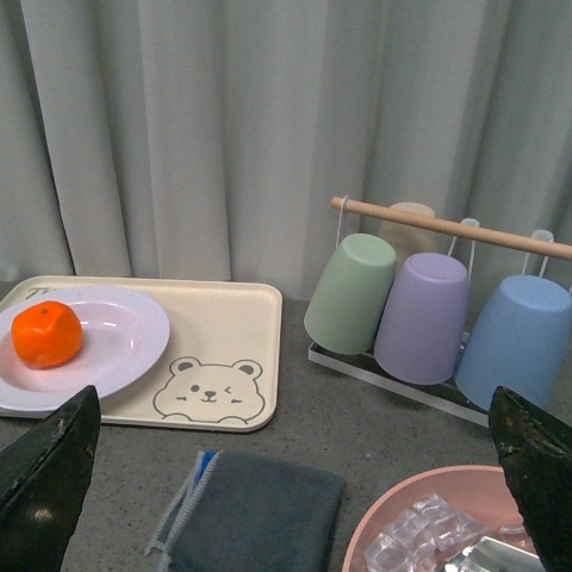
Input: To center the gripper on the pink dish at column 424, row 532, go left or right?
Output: right
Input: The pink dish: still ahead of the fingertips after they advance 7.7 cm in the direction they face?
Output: yes
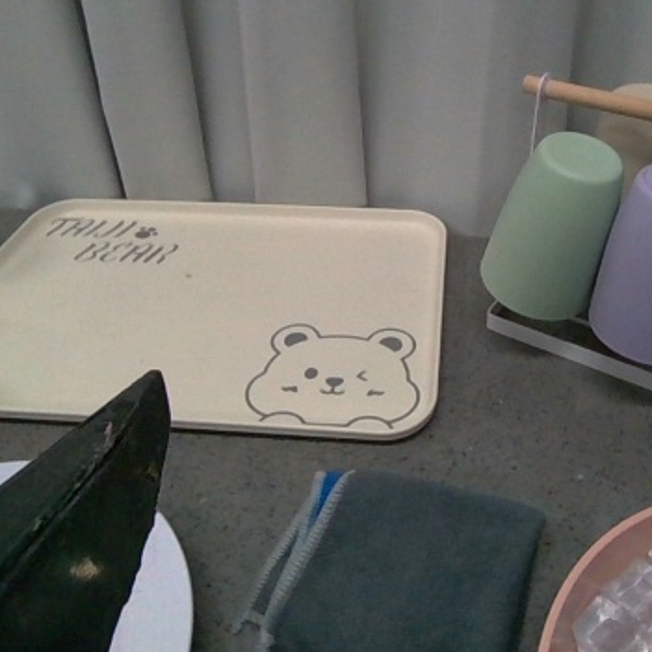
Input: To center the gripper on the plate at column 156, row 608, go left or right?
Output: left
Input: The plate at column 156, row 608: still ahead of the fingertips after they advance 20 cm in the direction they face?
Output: no
